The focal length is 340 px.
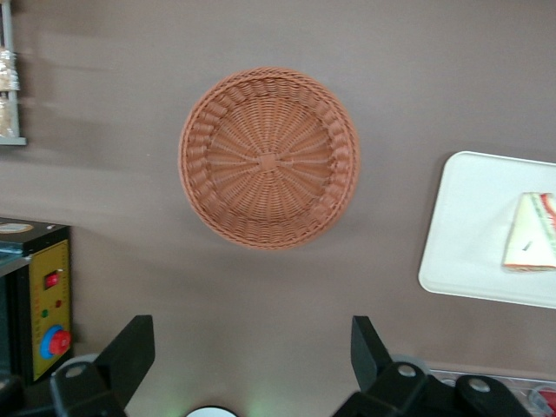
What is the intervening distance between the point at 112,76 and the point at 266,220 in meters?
0.36

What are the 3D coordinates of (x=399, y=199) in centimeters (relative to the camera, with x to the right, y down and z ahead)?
(21.4, -2.5, 60.6)

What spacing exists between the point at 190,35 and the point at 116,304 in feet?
1.69

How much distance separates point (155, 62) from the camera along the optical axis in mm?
567

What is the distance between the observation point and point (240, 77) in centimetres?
52.1

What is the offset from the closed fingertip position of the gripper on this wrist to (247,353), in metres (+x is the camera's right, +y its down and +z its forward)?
(-0.055, 0.229, 0.512)

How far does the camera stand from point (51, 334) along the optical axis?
594mm

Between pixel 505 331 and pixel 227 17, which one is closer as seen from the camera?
pixel 227 17

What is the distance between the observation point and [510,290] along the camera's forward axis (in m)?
0.63

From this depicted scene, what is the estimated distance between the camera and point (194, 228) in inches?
24.61

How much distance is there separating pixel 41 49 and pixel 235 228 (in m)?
0.45

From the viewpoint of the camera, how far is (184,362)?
68.3 centimetres

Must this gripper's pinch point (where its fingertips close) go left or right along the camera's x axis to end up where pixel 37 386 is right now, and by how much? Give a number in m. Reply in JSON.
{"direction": "left", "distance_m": 0.063}

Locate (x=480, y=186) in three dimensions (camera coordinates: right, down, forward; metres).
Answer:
(0.356, -0.047, 0.595)

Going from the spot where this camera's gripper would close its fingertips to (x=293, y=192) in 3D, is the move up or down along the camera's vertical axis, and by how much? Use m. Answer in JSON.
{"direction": "up", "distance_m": 0.089}

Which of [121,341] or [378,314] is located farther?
[378,314]

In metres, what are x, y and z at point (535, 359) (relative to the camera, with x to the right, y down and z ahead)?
(0.505, 0.289, 0.664)

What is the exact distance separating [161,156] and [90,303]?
328 millimetres

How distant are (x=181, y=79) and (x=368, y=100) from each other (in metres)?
0.32

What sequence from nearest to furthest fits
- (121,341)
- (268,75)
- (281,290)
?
(121,341) < (268,75) < (281,290)

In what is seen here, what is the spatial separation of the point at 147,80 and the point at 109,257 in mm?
334

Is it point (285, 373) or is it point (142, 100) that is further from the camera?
point (285, 373)

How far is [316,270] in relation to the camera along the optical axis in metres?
0.64

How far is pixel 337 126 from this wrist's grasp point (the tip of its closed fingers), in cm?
43.9

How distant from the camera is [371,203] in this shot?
23.95 inches

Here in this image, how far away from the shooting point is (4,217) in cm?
62.7

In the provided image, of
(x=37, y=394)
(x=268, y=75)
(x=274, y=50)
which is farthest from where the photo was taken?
(x=274, y=50)
